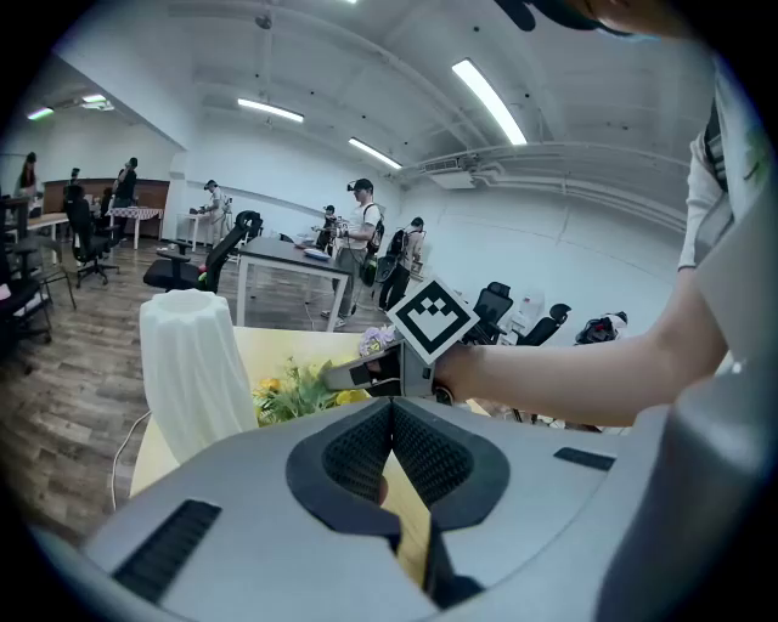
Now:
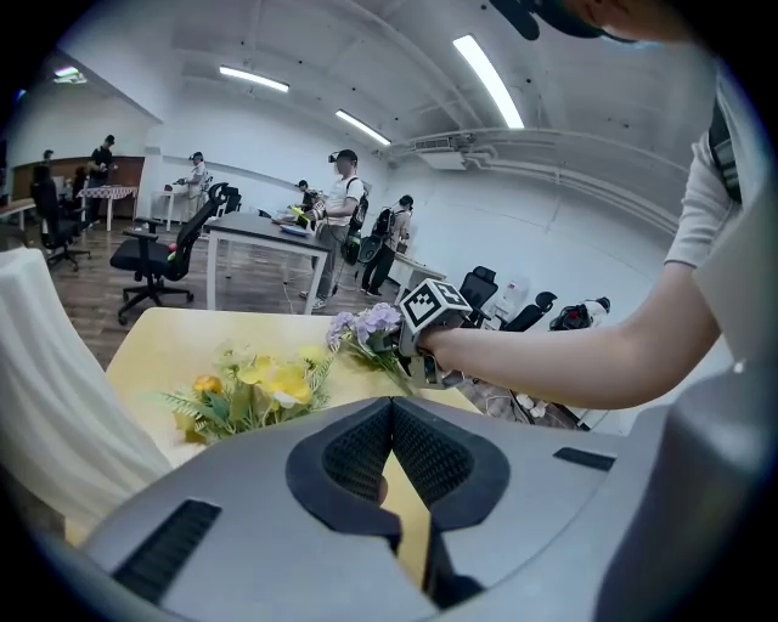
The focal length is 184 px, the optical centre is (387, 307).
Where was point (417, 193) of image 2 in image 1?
[429, 214]
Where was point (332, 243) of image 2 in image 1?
[352, 266]
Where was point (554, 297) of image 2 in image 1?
[569, 308]
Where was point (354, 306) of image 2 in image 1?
[372, 324]
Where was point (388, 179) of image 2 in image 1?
[401, 201]
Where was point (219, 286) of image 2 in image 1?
[247, 305]
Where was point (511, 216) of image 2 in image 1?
[521, 231]
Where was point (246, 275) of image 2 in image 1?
[269, 295]
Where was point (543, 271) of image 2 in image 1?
[557, 283]
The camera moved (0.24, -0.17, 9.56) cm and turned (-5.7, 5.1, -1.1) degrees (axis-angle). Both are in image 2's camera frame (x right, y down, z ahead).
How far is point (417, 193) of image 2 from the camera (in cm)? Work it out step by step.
In image 1: (429, 214)
Lens distortion: too large to triangulate
Depth ≈ 449.1 cm
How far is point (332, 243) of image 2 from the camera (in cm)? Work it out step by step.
In image 1: (352, 266)
Lens distortion: small
With the camera's turn undone = (352, 266) rotated by (5.7, -5.1, 1.1) degrees = (334, 244)
Shift in x = 334 - 332 = 2 px, too small to triangulate
Depth ≈ 186.1 cm
